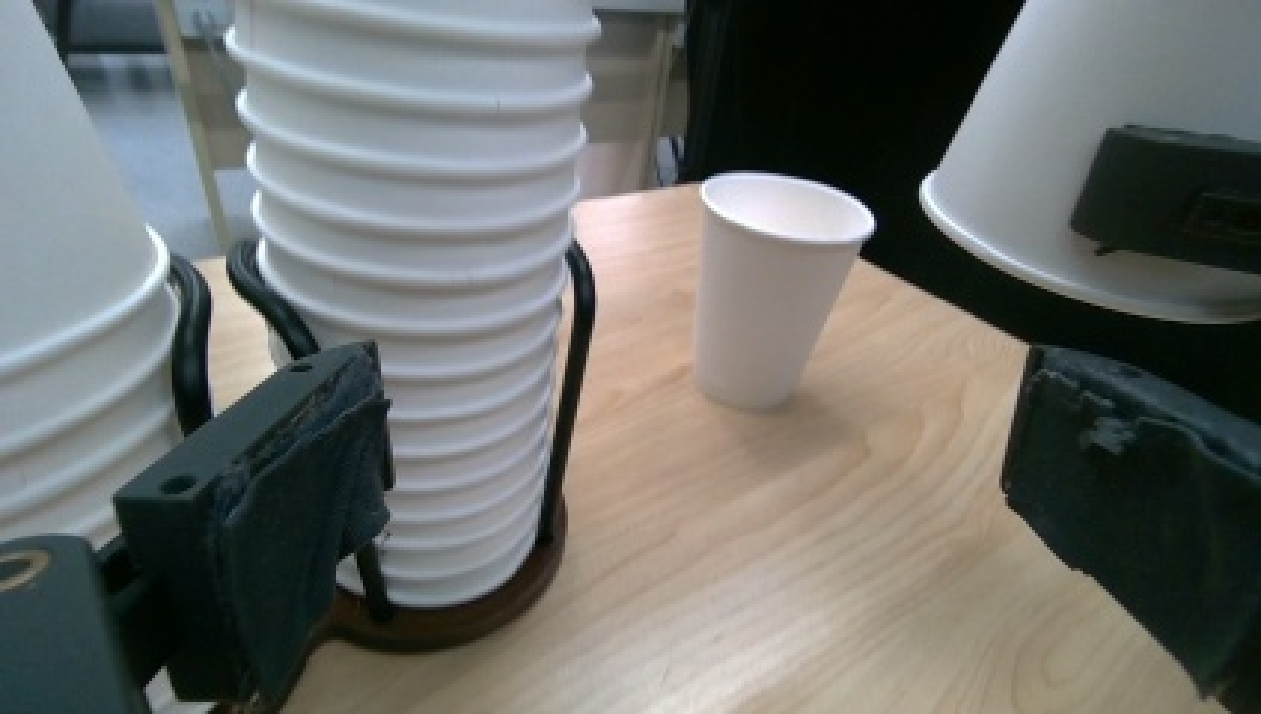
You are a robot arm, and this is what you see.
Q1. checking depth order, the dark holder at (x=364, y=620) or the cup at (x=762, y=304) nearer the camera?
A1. the dark holder

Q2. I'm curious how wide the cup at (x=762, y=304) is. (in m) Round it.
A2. 0.07 m

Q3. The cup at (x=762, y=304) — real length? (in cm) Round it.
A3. 13 cm

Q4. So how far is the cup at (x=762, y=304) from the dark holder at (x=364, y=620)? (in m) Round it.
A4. 0.22 m

